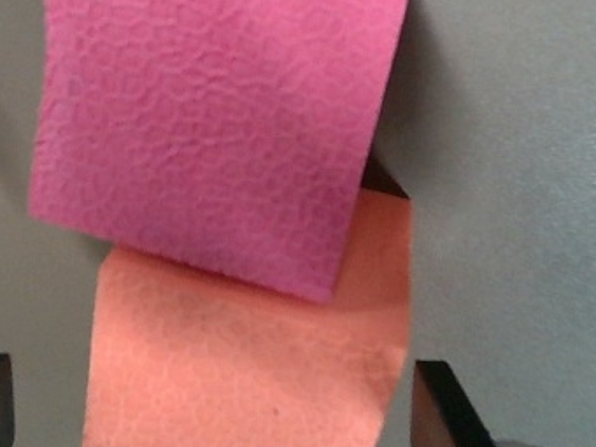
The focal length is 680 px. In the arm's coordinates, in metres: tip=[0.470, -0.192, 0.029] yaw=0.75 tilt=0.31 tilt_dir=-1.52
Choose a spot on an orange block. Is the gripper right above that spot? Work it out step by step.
Orange block: at (241, 397)
Where the gripper would land: (213, 394)
Error right in the picture ≈ 0.013 m
Error up in the picture ≈ 0.021 m
Picture right, in the arm's axes = (cos(yaw), sin(yaw)) = (cos(0.75), sin(0.75)) = (0.732, 0.682)
Picture up, in the arm's axes = (-sin(yaw), cos(yaw)) = (-0.682, 0.732)
Move = error right × picture right + error up × picture up = 0.013 × (0.732, 0.682) + 0.021 × (-0.682, 0.732) = (-0.005, 0.024) m
Goal = tip + move = (0.470, -0.192) + (-0.005, 0.024) = (0.465, -0.168) m
Length of the move = √((-0.005)² + 0.024²) = 0.025 m
Lined up (within 0.02 m)? 0.025 ≥ 0.02, so no
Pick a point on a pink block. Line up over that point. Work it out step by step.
Pink block: at (221, 37)
Where the gripper would land: (213, 394)
Error right in the picture ≈ 0.012 m
Error up in the picture ≈ 0.092 m
Picture right, in the arm's axes = (cos(yaw), sin(yaw)) = (cos(0.75), sin(0.75)) = (0.732, 0.682)
Picture up, in the arm's axes = (-sin(yaw), cos(yaw)) = (-0.682, 0.732)
Move = error right × picture right + error up × picture up = 0.012 × (0.732, 0.682) + 0.092 × (-0.682, 0.732) = (-0.054, 0.076) m
Goal = tip + move = (0.470, -0.192) + (-0.054, 0.076) = (0.416, -0.116) m
Length of the move = √((-0.054)² + 0.076²) = 0.093 m
Already lined up (within 0.02 m)? 0.093 ≥ 0.02, so no
